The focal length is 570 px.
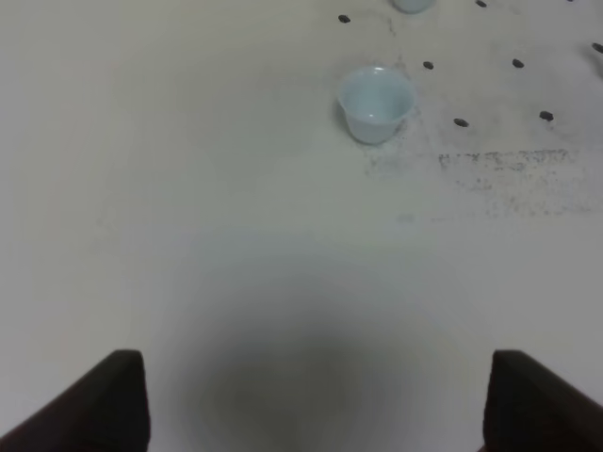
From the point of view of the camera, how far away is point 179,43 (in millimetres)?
508

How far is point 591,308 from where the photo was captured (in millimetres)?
374

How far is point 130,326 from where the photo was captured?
1.185 feet

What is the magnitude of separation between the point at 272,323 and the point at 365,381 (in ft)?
0.222

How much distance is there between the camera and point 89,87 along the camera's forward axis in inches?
18.75

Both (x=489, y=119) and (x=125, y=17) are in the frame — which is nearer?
(x=489, y=119)

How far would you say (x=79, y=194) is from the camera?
1.363 feet

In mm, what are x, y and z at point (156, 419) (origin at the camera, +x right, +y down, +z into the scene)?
(-82, 112, 328)

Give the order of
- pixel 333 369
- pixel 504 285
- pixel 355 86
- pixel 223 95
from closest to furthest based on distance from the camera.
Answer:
pixel 333 369, pixel 504 285, pixel 355 86, pixel 223 95

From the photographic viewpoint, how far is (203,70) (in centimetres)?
49.1

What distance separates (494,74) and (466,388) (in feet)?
0.908

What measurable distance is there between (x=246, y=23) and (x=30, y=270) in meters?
0.288

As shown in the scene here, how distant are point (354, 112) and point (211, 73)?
0.132 meters

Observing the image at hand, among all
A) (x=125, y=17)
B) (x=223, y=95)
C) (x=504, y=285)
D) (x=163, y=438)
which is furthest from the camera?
(x=125, y=17)

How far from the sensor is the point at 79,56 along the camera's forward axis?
496 mm

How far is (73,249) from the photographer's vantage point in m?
0.390

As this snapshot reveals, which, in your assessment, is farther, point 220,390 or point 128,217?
point 128,217

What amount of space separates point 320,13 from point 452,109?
6.29 inches

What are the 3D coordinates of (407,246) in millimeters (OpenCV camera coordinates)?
(74, 16, 399)

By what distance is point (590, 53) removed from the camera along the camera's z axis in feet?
1.671

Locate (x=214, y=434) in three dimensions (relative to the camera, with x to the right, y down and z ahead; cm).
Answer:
(-4.9, 12.0, 32.7)

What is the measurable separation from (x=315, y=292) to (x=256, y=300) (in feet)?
0.127
